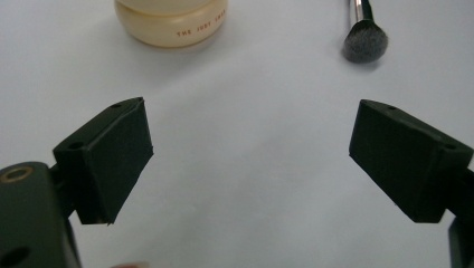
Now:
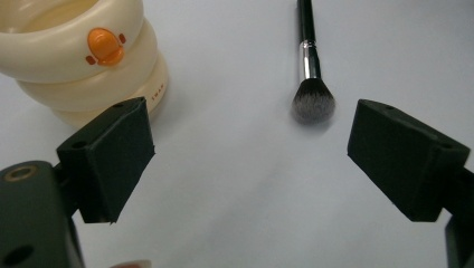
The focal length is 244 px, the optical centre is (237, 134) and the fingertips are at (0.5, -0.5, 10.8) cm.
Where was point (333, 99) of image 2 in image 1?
[387, 37]
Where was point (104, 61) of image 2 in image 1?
out of view
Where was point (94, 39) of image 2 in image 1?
out of view
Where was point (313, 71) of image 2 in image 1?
[365, 14]
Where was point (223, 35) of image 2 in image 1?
out of view
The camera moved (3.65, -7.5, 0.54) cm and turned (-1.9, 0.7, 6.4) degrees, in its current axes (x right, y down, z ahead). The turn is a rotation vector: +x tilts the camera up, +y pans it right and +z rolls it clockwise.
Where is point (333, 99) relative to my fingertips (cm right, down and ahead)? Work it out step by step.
Match in image 1: (387, 37)
Lens distortion: small
Without the rotation = (387, 37) rotated by (1.9, -0.7, -6.4) degrees = (373, 12)
Shift in y = 12 - 99 = -87 px
Pixels from centre = 12 - 134 = -122 px
Depth = (focal length · move down - pixels from centre · move ahead) / shift = (244 · (-7.5) - (-122) · 0.54) / (-87) = (-1830 - (-65.88)) / (-87) = -1764.12 / (-87) = 20.3 cm
Right of the camera ≈ 8.1 cm
Down from the camera ≈ -2.9 cm
Offset = (right, down, depth) - fingertips = (8.1, -2.9, 20.3) - (0.5, -0.5, 10.8) = (7.6, -2.4, 9.5) cm
Between the fingers? no
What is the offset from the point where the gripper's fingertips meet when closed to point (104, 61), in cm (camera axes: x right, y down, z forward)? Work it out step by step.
Match in image 1: out of view, so can't triangulate
Estimated depth ≈ 14.3 cm
Right of the camera = (x - centre x) · depth / focal length = (104 - 237) · 14.3 / 244 = -7.8 cm
Down from the camera = (y - centre y) · depth / focal length = (61 - 134) · 14.3 / 244 = -4.3 cm
Offset = (right, down, depth) - fingertips = (-7.8, -4.3, 14.3) - (0.5, -0.5, 10.8) = (-8.3, -3.8, 3.5) cm
Between the fingers? no
